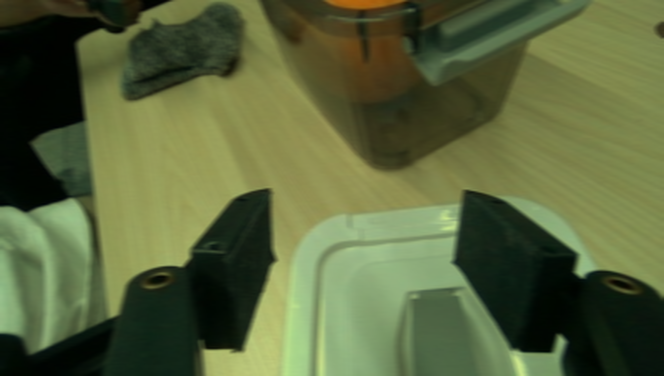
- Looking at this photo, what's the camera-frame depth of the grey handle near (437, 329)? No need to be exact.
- It's roughly 15 cm from the lens.
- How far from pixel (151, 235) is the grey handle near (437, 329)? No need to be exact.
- 22 cm
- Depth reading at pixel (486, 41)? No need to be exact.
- About 16 cm from the camera.
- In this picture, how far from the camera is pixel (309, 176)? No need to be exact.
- It's roughly 27 cm from the lens.
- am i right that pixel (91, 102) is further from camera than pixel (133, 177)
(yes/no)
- yes
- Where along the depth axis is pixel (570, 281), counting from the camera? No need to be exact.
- About 7 cm.
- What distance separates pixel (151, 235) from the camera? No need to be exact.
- Maybe 26 cm.
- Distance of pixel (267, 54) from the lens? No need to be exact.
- That's 40 cm.
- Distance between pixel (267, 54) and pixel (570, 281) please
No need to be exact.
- I'd say 39 cm.
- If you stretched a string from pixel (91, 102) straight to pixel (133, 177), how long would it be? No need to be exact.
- About 17 cm, straight-line.
